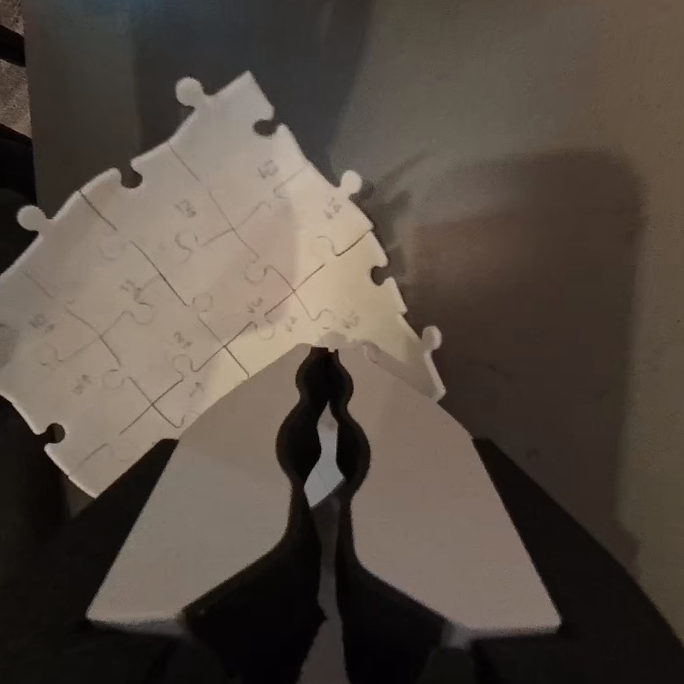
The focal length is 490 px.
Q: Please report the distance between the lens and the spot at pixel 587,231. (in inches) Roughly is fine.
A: Close to 4 in.
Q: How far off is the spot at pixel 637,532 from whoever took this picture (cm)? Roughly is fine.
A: That's 10 cm.
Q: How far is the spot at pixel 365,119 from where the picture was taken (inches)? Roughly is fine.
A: Roughly 6 in from the viewpoint.
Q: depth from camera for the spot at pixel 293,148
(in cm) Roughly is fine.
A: Approximately 14 cm.
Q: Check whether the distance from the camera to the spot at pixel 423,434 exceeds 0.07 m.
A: Yes.
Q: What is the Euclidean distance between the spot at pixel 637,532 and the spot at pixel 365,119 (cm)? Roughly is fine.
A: That's roughly 13 cm.
